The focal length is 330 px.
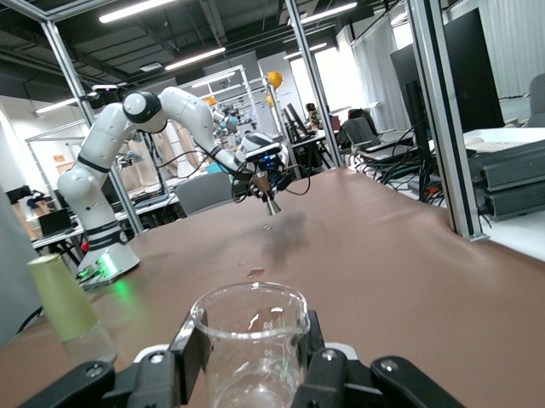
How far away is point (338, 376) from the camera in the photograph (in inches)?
3.97

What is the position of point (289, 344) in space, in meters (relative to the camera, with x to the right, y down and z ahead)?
(0.006, 0.055, 0.130)

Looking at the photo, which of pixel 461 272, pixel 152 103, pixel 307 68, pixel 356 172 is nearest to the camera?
pixel 461 272

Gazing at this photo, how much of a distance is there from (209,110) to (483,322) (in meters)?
0.93

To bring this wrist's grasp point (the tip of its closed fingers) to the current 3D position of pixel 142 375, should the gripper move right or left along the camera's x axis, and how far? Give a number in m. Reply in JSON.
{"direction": "left", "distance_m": 0.032}

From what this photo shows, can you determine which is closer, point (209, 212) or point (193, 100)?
point (193, 100)

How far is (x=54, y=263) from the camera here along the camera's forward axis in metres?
0.57

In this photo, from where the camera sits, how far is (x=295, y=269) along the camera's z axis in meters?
0.76

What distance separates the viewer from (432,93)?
0.58 m

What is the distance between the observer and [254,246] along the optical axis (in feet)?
3.32

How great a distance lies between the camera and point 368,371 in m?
0.11

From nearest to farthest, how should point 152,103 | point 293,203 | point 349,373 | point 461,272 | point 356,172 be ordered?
point 349,373
point 461,272
point 152,103
point 293,203
point 356,172

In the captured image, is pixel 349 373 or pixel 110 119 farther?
pixel 110 119

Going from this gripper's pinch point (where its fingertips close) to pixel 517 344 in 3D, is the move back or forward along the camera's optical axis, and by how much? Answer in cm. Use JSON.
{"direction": "forward", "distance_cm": 21.6}

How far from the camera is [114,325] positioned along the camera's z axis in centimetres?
78.2

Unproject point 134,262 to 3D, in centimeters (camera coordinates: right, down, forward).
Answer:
(-50.5, 20.6, 118.0)

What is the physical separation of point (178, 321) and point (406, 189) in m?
0.81

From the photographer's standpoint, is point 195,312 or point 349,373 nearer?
point 349,373

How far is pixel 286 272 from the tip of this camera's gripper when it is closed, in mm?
605

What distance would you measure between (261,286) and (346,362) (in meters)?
0.06

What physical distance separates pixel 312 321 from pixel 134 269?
1.19 meters

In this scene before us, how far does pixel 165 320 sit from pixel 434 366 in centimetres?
55.4

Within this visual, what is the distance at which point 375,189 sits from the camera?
1182mm

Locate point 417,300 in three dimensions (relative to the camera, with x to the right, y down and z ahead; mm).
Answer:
(223, 149, 512)

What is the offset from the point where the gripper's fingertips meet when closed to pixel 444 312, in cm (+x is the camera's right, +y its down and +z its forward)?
(25.3, 9.4, 30.4)

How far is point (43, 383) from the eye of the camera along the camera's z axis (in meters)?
0.63

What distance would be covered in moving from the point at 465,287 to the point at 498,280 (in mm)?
47
